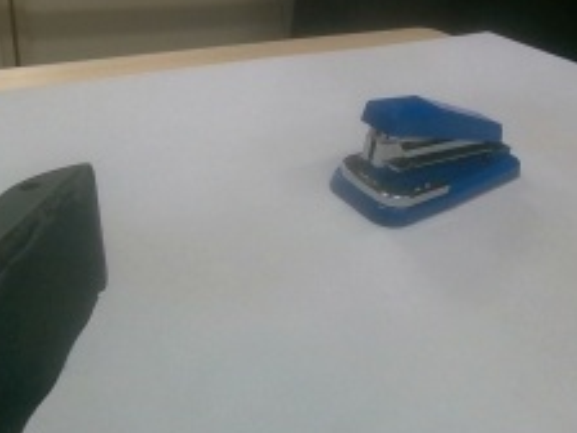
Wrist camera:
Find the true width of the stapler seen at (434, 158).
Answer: 2.7 inches
